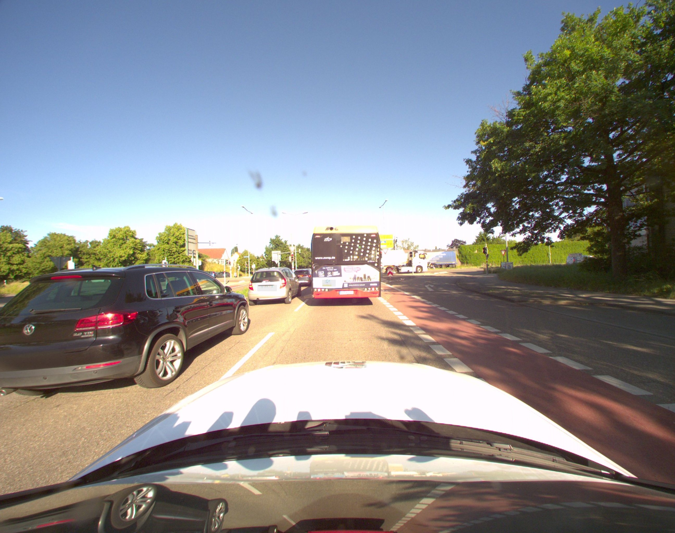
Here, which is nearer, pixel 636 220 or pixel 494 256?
pixel 636 220

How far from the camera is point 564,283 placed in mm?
12799

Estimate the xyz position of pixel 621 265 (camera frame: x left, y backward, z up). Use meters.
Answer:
(-12.38, -11.20, -0.03)

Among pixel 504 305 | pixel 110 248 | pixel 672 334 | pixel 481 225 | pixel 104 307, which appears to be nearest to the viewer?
pixel 104 307

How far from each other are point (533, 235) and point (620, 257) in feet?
16.4

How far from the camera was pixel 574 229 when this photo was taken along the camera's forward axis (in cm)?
1633

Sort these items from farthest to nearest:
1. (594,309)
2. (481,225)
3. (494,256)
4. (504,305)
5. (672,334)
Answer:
(494,256) → (481,225) → (504,305) → (594,309) → (672,334)

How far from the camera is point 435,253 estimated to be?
54035 millimetres

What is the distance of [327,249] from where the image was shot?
9.14 m

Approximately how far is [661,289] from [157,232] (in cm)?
6905

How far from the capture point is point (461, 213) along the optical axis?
47.7 ft

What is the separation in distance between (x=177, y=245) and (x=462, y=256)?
68.2m

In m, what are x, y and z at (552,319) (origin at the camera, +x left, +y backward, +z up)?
(-5.69, -6.85, -1.47)

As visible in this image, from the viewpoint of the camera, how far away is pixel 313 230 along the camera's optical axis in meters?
9.24

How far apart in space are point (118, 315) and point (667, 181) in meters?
24.0

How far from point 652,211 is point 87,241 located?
89.6 meters

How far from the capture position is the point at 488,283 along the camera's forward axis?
16568mm

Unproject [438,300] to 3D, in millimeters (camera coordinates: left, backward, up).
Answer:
(-4136, -10793, -1502)

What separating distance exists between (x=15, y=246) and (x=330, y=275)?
8434 cm

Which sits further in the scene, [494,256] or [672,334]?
[494,256]

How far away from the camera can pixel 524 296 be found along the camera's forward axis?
10.6m

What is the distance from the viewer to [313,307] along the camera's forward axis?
370 inches

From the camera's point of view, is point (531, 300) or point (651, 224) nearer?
point (531, 300)
